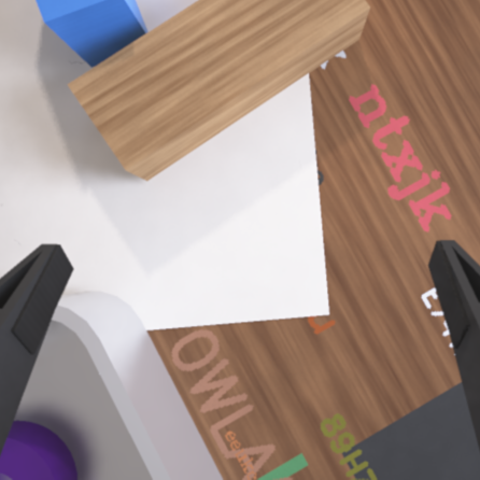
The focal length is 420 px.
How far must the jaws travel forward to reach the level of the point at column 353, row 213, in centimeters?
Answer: 10.1 cm
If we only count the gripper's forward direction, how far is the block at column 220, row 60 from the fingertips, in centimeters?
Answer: 13.3 cm
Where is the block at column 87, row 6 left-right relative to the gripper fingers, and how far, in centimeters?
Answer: 8.2 cm left
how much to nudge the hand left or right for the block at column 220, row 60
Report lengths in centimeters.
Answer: 2.4 cm left
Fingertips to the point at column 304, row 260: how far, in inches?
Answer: 5.0 in
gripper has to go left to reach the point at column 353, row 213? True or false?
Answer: False
